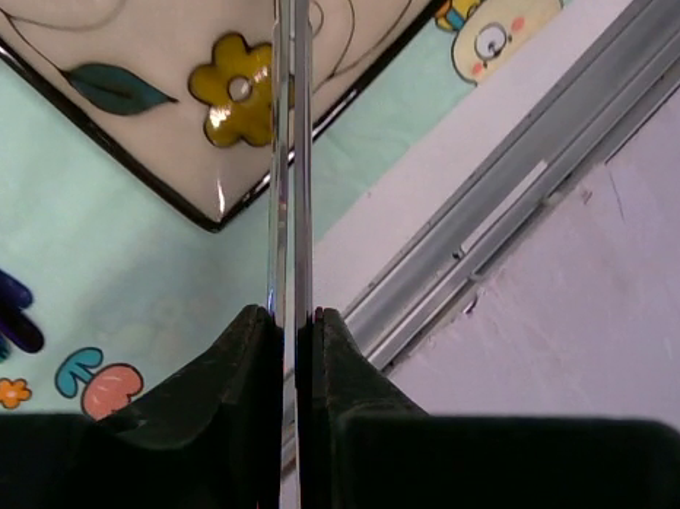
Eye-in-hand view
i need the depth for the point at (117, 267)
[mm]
Looking through the camera, the point at (117, 267) is about 256 millimeters away.
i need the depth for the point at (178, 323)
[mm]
Looking through the camera, the point at (178, 323) is about 274 millimeters away.
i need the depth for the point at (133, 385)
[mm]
Looking through the camera, the point at (133, 385) is about 272 millimeters away.
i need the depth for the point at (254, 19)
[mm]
Looking through the camera, the point at (254, 19) is about 246 millimeters away.
